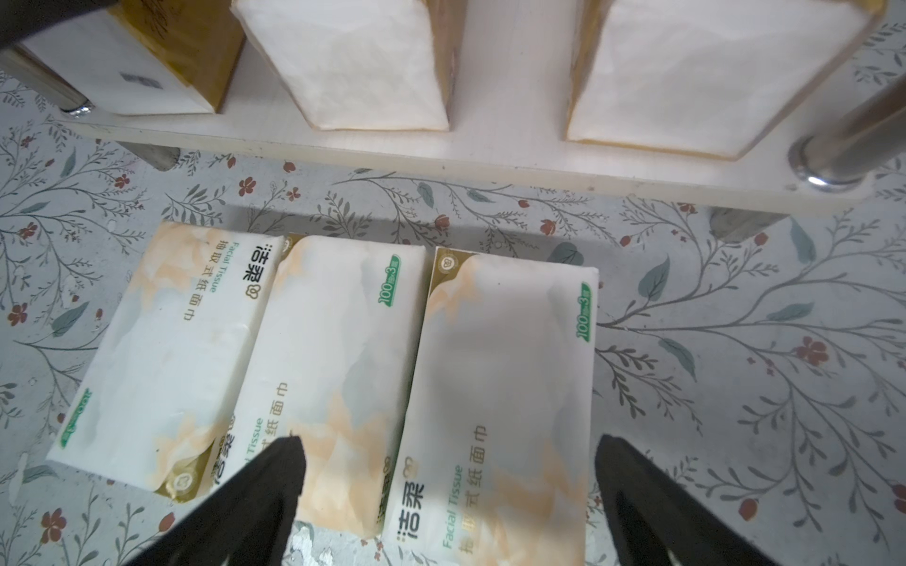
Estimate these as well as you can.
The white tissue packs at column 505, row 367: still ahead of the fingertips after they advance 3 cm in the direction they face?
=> Yes.
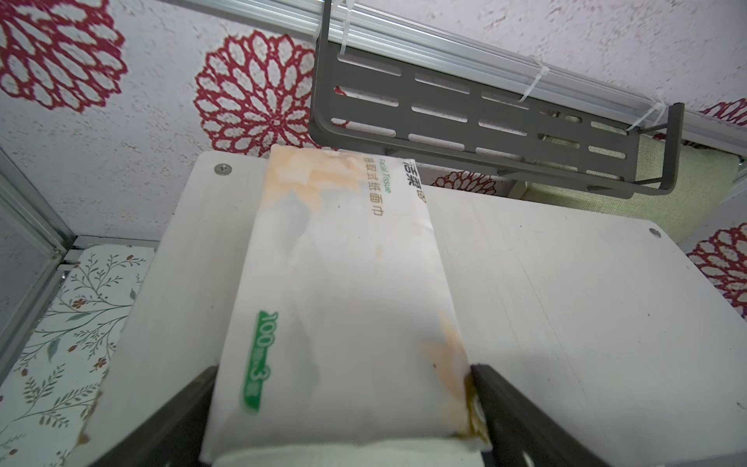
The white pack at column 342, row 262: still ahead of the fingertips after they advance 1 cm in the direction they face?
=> Yes.
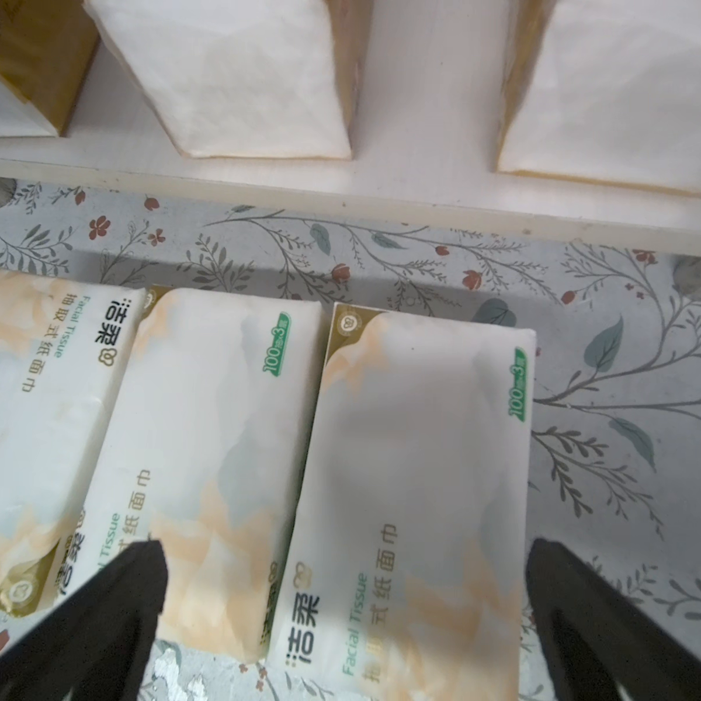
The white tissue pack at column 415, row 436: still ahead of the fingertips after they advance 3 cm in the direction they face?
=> Yes.
